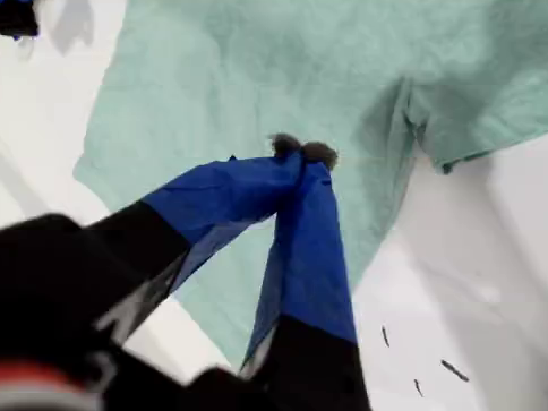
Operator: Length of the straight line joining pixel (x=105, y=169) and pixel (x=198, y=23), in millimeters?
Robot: 151
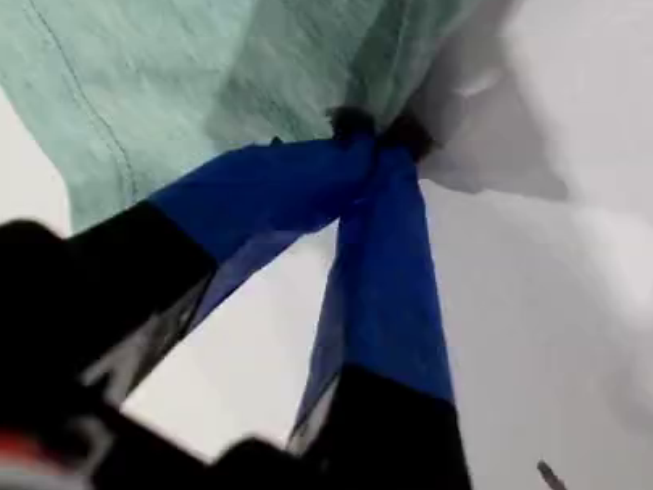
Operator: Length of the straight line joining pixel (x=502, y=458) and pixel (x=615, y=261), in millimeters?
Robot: 54
